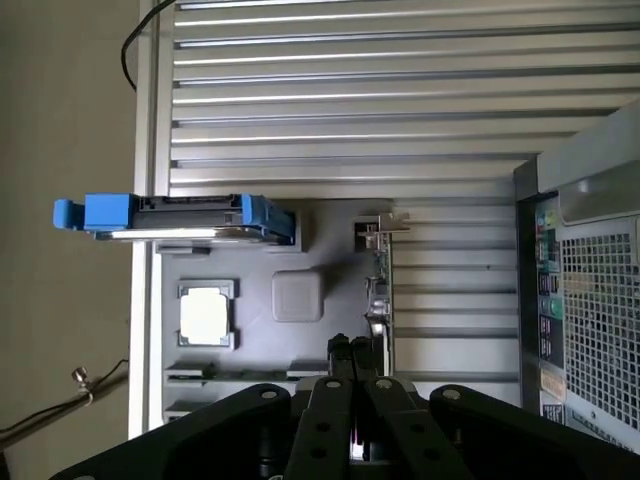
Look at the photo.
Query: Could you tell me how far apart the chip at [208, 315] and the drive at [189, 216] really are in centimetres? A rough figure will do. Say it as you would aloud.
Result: Sixteen centimetres
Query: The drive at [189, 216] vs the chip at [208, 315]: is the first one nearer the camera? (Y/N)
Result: Y
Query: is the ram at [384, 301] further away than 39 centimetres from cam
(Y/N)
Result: N
